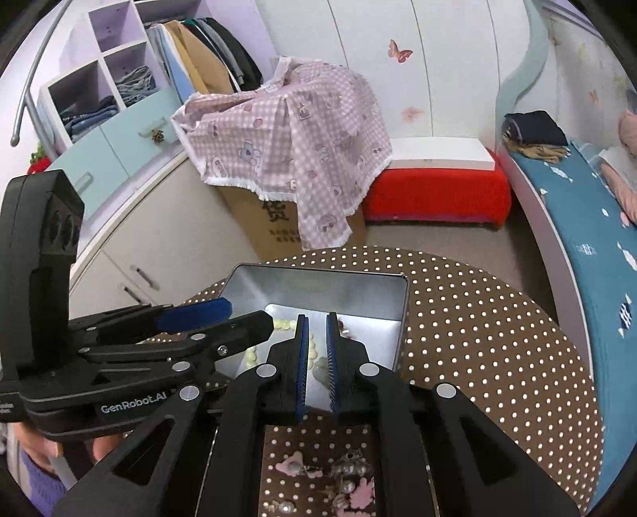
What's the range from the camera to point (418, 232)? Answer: approx. 121.0 centimeters
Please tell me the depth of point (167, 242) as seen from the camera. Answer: approx. 72.2 centimeters
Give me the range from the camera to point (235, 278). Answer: approx. 20.5 centimeters
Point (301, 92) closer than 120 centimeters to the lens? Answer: yep
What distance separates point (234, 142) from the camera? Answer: approx. 67.5 centimeters
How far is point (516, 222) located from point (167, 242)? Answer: approx. 168.0 centimeters
